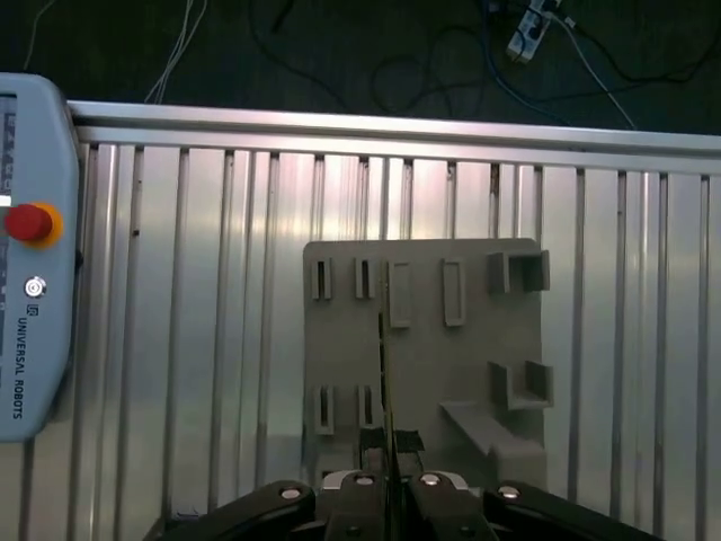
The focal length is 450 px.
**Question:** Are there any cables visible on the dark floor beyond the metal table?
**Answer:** Yes, several cables are lying on the dark floor beyond the table.

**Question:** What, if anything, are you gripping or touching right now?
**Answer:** Apparently a thin, upright strip or board

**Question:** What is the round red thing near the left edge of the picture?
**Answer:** It is a red emergency stop button on a robot control pendant.

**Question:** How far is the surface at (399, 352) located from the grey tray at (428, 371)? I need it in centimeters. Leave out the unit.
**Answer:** 3.0

